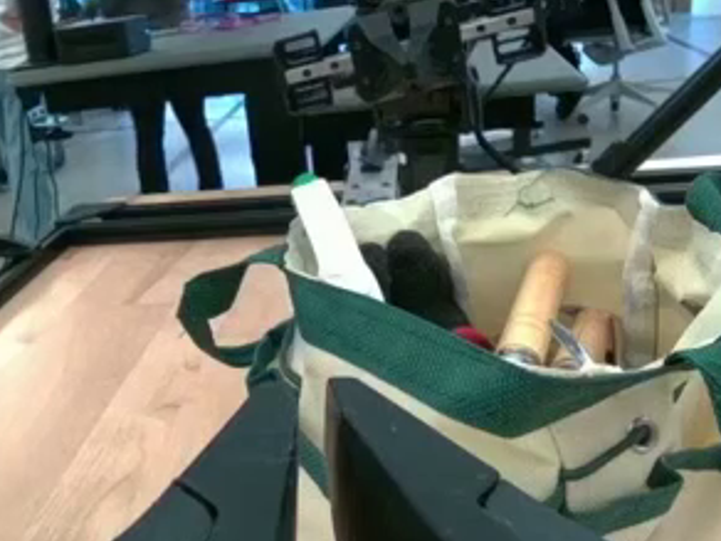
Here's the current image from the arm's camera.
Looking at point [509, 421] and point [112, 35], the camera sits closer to point [509, 421].
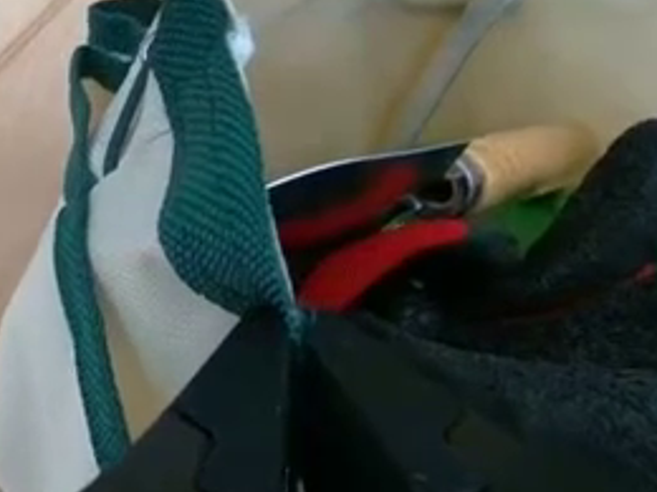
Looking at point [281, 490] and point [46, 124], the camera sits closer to point [281, 490].
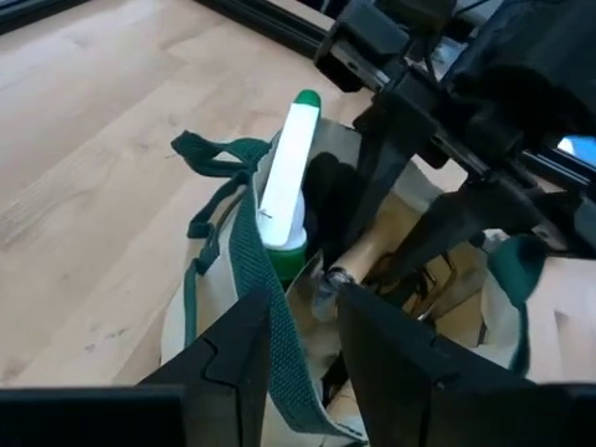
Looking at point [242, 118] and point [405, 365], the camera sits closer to point [405, 365].
